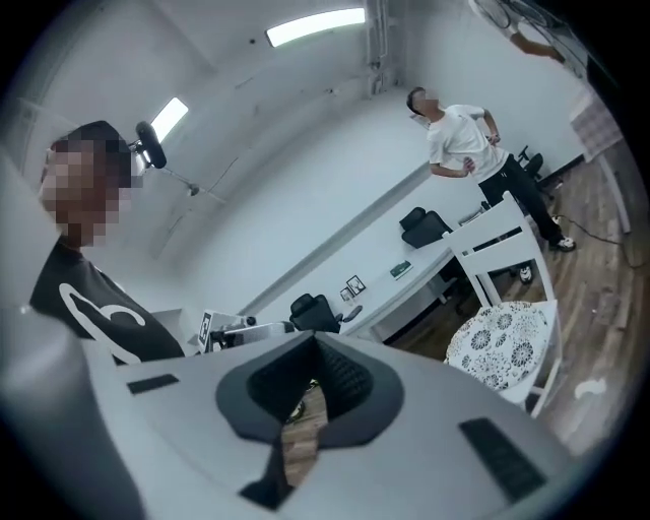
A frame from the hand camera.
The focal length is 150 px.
The 3D distance between the spot at x=223, y=341 and the spot at x=341, y=209 comes to 172 cm.
The 3D distance between the spot at x=416, y=298 and the spot at x=187, y=262 comes to 334 cm.
The 3D distance between the spot at x=286, y=270 and the spot at x=221, y=295 comes to 106 cm.
The image puts the spot at x=221, y=295 at a depth of 188 cm.
The camera's distance to the spot at x=416, y=298 comes out to 153 cm.
The depth at the spot at x=187, y=262 is 203 cm.
Comparing how far the spot at x=341, y=209 and the spot at x=223, y=341 are from the camera, the nearer is the spot at x=223, y=341.
